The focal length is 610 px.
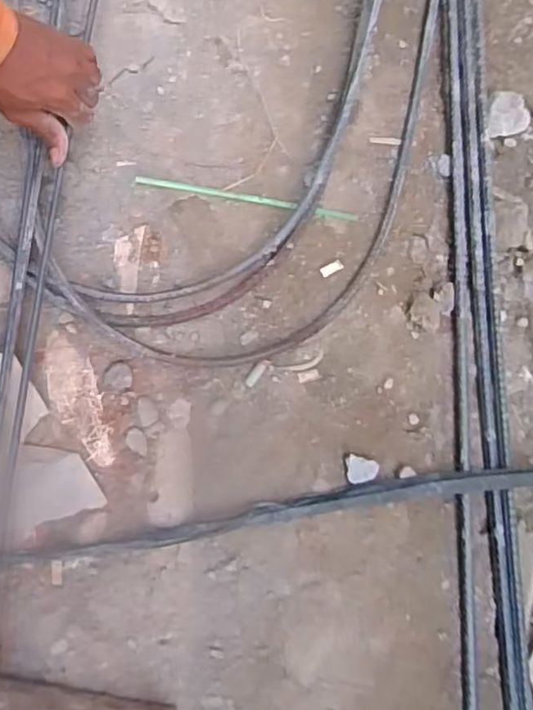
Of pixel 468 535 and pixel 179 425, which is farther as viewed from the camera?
pixel 468 535

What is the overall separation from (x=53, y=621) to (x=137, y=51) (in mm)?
556

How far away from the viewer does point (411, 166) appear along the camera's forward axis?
68.5 centimetres

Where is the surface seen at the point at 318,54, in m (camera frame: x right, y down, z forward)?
(0.056, -0.343, 0.664)

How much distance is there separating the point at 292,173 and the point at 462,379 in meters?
0.27

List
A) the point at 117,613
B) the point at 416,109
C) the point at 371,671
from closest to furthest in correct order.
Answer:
the point at 117,613
the point at 371,671
the point at 416,109

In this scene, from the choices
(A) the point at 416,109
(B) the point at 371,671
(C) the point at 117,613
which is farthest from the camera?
(A) the point at 416,109

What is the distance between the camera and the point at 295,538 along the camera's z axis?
599 mm

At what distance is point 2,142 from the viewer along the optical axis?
56.8 centimetres

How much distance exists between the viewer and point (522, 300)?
69.3 centimetres

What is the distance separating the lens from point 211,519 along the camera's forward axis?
22.62 inches

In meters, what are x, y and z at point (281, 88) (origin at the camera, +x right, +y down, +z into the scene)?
(0.014, -0.294, 0.642)

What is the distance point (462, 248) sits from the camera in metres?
0.68

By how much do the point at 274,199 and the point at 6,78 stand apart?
293 millimetres

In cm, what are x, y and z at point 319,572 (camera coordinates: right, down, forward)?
(3.6, 18.0, 59.5)

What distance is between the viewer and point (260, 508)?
594 mm

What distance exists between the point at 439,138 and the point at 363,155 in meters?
0.10

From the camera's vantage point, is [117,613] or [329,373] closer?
[117,613]

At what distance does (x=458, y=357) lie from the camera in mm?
673

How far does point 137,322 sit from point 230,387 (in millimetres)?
107

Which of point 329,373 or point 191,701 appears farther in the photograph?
point 329,373

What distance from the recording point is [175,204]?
0.59 meters

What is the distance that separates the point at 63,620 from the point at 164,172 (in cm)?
41.9
